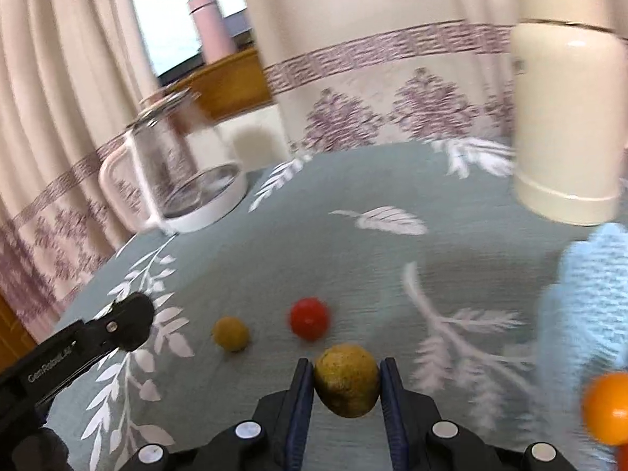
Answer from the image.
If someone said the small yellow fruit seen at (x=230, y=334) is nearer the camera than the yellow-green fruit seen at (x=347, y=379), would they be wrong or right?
Wrong

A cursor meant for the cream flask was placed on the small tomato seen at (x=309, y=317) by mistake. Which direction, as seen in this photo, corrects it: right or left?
Right

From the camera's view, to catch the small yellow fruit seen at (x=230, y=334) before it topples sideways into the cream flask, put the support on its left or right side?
Right

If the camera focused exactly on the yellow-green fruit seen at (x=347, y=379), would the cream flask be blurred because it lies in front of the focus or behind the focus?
Behind the focus

